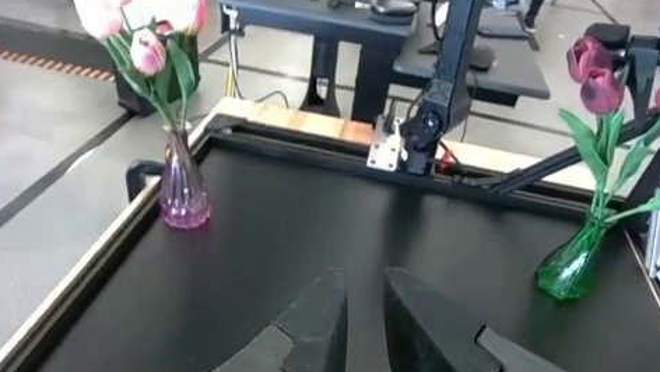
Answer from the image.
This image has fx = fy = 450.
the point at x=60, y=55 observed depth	296 cm
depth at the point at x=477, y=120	283 cm
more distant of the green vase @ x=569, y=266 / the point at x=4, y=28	The point at x=4, y=28
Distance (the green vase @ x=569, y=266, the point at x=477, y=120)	239 cm
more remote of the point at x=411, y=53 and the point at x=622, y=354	The point at x=411, y=53
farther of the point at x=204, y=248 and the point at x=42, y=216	The point at x=42, y=216
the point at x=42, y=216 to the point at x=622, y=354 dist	195 cm
